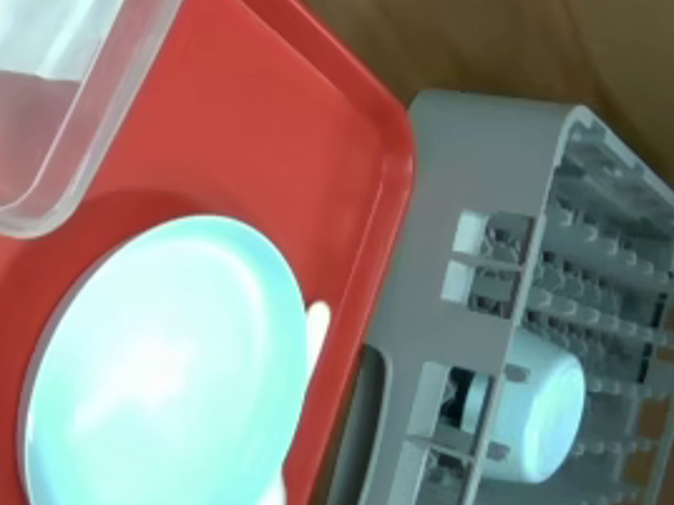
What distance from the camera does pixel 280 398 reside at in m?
0.445

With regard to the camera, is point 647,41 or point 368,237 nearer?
point 368,237

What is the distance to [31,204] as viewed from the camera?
0.693 feet

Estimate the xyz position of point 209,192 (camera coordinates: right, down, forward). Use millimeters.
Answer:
(-63, -29, 402)

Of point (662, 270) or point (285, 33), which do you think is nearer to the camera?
point (285, 33)

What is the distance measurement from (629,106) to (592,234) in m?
0.189

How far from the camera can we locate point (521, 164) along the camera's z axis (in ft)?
1.724

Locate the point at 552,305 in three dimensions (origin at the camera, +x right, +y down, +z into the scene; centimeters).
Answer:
(16.0, 4.1, 63.9)

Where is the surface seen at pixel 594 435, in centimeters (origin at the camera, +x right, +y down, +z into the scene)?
(24.1, 17.4, 78.9)

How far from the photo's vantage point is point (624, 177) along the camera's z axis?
62.5cm

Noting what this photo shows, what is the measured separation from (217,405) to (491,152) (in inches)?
9.48

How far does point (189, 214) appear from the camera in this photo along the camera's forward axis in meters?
0.395

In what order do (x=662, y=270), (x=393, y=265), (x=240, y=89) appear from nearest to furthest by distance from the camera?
(x=240, y=89), (x=393, y=265), (x=662, y=270)

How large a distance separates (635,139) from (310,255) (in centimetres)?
48.8

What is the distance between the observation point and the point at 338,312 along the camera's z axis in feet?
1.666

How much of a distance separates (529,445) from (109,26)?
44.1cm

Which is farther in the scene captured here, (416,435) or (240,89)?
(416,435)

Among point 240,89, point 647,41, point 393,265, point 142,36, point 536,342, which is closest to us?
point 142,36

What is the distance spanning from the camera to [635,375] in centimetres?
82.0

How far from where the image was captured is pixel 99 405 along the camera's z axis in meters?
0.363

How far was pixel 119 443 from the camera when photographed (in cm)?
37.6

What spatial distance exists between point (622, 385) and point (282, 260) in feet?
1.619

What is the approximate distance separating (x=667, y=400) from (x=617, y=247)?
0.237 meters
